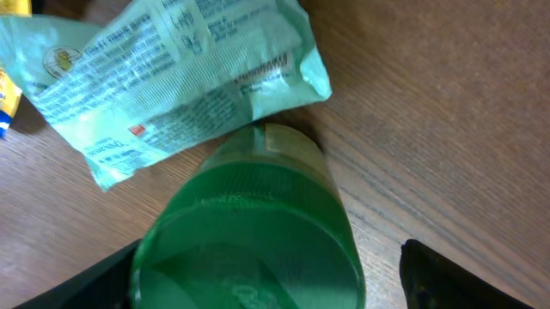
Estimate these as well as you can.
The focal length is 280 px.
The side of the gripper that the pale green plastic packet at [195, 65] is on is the left.
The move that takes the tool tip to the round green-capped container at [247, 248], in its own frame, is 0.006 meters left, 0.020 meters up and 0.018 meters back.
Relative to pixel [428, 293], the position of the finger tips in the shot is higher.
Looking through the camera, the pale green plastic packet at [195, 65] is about 0.097 meters away.
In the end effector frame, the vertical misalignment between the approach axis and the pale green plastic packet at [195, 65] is 0.059 meters up.
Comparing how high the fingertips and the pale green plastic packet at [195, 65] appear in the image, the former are lower.
